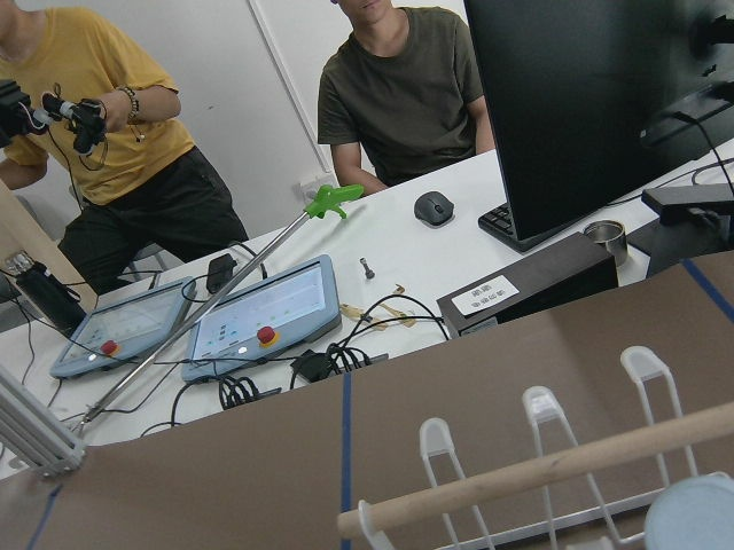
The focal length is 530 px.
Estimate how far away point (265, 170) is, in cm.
249.6
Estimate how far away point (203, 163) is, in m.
1.691
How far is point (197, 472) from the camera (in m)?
0.602
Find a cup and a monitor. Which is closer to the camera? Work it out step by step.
Cup: pixel (608, 234), depth ~ 77.7 cm
Monitor: pixel (587, 79), depth ~ 57.0 cm
Comparison: 57.0 < 77.7
Closer to the camera: monitor
